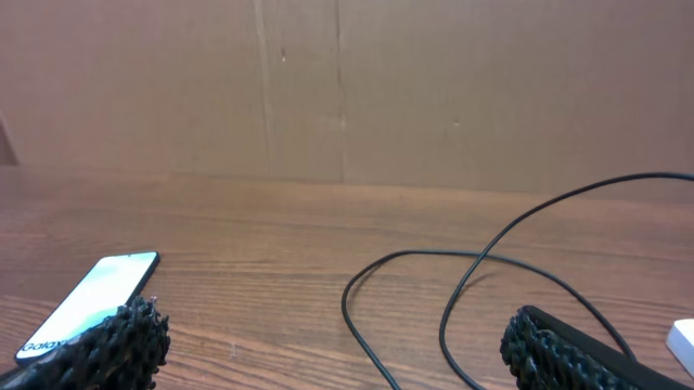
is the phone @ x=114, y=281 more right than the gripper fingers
Nope.
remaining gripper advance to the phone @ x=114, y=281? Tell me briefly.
The phone @ x=114, y=281: 25.3 centimetres.
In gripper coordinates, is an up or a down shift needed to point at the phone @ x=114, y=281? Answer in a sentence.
It's down.
